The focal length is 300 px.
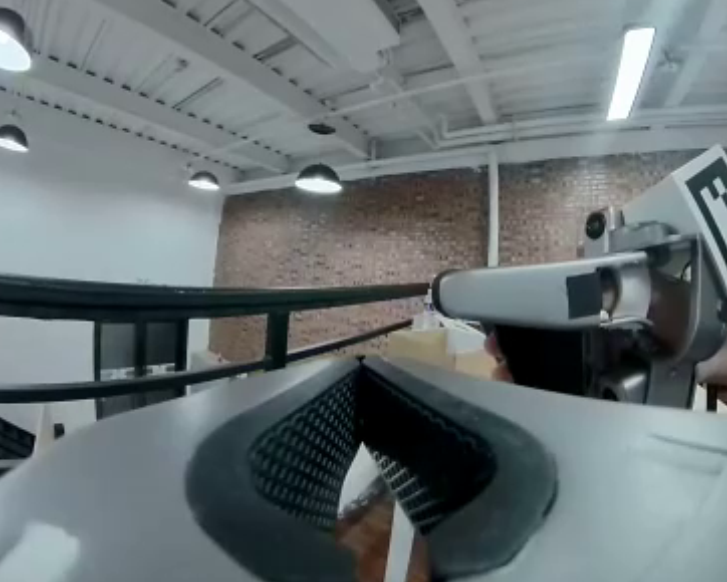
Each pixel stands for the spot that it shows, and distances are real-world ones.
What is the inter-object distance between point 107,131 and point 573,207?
6894 millimetres

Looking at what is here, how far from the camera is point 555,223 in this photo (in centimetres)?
300.6

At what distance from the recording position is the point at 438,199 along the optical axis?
12.164 ft

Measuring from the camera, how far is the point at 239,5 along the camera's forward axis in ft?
5.066

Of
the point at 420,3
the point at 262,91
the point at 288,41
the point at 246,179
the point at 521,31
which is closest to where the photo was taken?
the point at 420,3

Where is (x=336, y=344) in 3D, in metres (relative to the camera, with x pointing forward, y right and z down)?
(1.265, -0.109, 0.220)

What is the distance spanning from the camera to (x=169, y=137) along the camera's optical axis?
424.2 centimetres

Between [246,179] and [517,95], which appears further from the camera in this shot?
[246,179]

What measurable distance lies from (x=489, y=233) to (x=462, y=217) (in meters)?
0.380

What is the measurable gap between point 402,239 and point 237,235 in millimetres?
3654

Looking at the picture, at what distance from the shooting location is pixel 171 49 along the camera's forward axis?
1.692m

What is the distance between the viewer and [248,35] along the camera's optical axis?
6.262 ft

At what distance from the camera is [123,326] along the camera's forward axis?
16.123 feet

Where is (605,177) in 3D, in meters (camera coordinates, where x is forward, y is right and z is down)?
(2.651, 2.665, -1.079)

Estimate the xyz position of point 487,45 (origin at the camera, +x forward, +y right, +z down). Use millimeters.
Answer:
(1921, 1103, -2020)

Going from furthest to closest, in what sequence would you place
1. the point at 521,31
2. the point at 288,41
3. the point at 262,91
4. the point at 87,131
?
the point at 87,131 > the point at 262,91 > the point at 288,41 > the point at 521,31

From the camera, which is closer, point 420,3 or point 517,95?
point 420,3

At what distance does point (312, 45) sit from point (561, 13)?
1.952m

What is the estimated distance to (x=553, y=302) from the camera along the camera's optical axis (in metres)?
0.128

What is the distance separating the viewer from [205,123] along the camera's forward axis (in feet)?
12.037

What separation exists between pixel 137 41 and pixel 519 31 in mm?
3519

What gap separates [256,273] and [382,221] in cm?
277.4

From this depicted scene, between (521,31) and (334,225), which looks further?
(334,225)
